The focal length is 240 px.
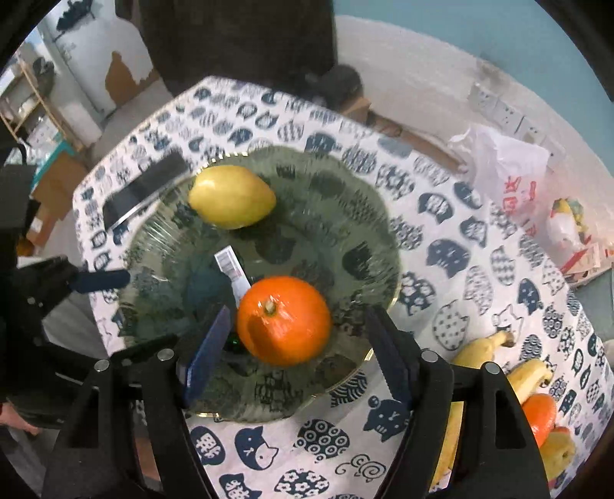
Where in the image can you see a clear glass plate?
[357, 215]

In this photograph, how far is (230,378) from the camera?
0.580 feet

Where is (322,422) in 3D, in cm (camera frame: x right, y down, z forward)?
(1.8, 12.5, 13.7)

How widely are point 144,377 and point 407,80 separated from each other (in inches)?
34.18

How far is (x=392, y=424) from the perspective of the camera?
0.432ft

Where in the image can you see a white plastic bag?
[503, 169]

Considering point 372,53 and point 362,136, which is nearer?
point 362,136

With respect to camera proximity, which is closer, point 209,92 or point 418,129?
point 209,92

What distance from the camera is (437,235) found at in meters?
0.19

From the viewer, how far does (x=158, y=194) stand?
28.7 cm

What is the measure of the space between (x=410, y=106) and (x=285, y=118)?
1.972 feet

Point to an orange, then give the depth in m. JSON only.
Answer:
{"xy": [284, 321], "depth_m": 0.138}

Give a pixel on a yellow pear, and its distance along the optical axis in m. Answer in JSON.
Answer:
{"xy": [232, 197], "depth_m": 0.207}

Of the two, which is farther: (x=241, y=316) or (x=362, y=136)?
(x=362, y=136)

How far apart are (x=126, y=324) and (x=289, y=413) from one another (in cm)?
18.7

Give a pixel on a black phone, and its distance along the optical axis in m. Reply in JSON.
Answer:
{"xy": [144, 188], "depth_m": 0.293}

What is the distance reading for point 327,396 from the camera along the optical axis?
0.481 ft

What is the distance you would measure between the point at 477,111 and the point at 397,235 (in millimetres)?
627

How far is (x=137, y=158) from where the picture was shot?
1.094 ft

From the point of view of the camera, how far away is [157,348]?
0.12 meters

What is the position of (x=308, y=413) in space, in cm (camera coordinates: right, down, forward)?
(0.9, 12.1, 14.4)

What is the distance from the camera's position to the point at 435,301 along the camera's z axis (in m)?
0.16
